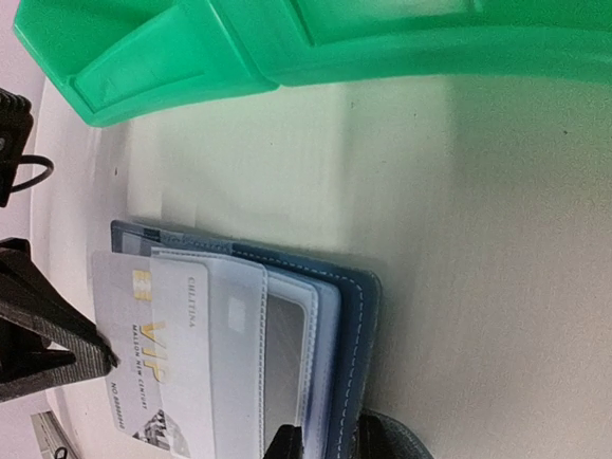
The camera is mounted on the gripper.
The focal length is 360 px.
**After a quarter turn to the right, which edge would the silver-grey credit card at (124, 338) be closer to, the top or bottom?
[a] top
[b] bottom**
[a] top

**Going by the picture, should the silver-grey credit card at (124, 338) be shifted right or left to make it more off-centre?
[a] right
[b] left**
[b] left

